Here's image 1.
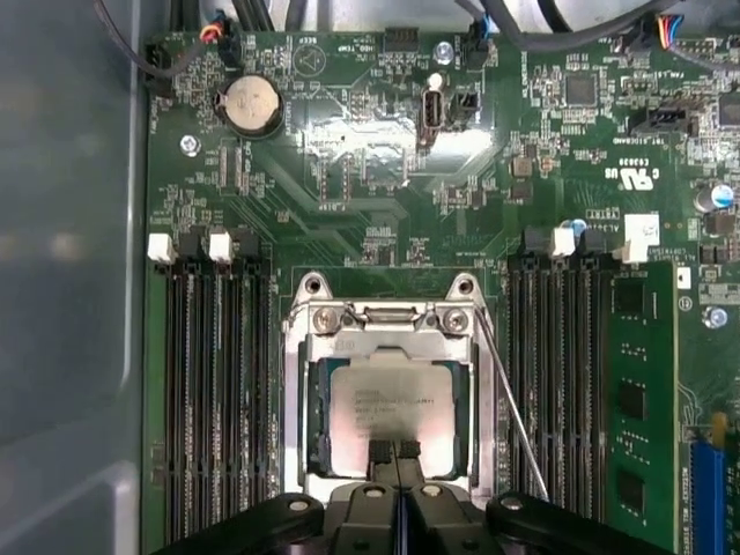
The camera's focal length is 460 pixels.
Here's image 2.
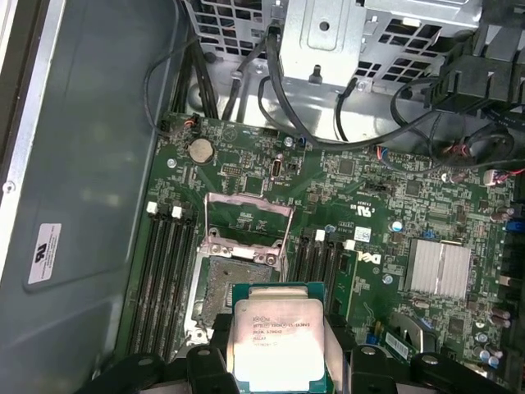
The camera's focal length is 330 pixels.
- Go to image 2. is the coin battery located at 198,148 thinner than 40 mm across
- Yes
